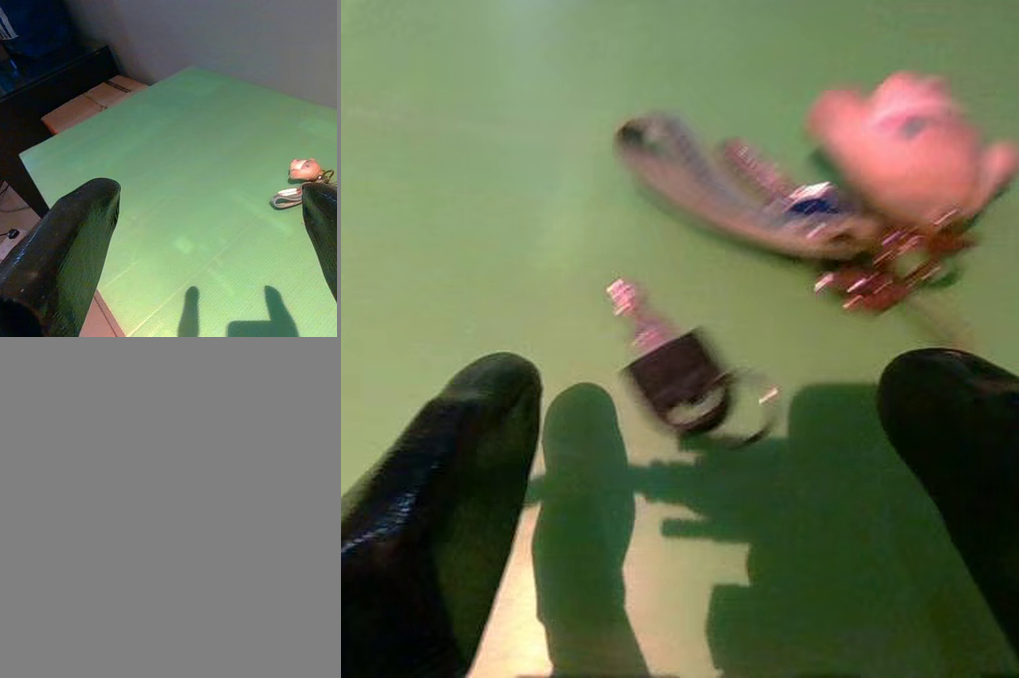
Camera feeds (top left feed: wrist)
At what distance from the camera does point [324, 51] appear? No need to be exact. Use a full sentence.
In camera coordinates, point [324, 51] has a depth of 421 mm.
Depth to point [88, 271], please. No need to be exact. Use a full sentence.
The distance between the camera and point [88, 271] comes out to 77 mm.
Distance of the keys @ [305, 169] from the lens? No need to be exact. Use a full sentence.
The distance from the camera to the keys @ [305, 169] is 351 mm.
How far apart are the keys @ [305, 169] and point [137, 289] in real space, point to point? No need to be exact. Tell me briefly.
Straight-line distance, the keys @ [305, 169] to point [137, 289]: 250 mm.
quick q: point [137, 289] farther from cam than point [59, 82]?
no
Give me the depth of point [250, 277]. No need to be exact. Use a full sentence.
Point [250, 277] has a depth from the camera of 294 mm.
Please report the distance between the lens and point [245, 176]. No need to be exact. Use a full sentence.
The range from the camera to point [245, 176] is 398 mm.
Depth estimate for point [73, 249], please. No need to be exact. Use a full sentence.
Along the camera's viewing axis, point [73, 249] is 67 mm out.
